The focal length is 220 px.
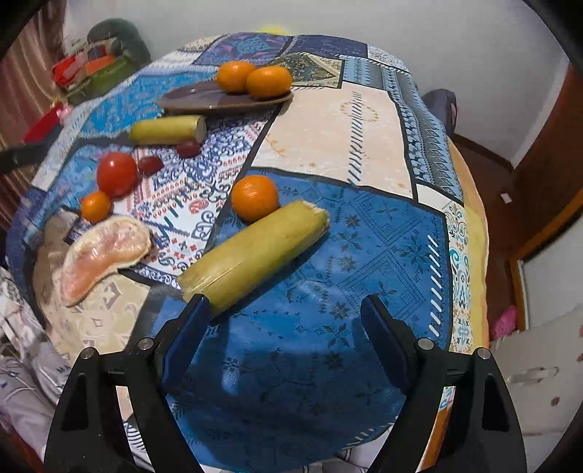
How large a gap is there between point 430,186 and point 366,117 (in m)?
0.129

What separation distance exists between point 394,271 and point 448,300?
0.200 feet

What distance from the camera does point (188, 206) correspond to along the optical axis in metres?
0.181

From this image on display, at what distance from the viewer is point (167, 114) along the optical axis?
26.6 cm

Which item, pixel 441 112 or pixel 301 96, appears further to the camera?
pixel 441 112

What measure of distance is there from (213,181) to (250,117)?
11.2 cm

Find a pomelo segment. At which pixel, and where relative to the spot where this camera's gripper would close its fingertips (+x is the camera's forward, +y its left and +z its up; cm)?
(103, 252), offset (0.8, 14.6, 2.7)

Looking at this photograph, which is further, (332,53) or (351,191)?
(332,53)

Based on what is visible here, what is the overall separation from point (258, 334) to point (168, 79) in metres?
0.549

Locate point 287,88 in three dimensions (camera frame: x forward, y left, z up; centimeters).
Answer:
(26.3, -0.3, 21.3)

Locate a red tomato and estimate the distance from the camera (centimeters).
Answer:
(116, 174), 16.8 centimeters

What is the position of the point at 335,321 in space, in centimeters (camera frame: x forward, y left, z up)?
(14.4, -3.4, -5.4)

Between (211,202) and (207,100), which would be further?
(207,100)

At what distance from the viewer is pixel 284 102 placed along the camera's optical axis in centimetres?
27.3

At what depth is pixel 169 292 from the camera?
0.144m

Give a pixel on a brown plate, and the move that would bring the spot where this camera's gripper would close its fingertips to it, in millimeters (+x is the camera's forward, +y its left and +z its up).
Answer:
[203, 98], offset (154, 128, 260)

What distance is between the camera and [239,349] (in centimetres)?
12.9

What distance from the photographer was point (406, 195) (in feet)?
0.642

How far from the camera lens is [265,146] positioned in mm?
222

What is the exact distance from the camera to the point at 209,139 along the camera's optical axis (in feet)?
0.746
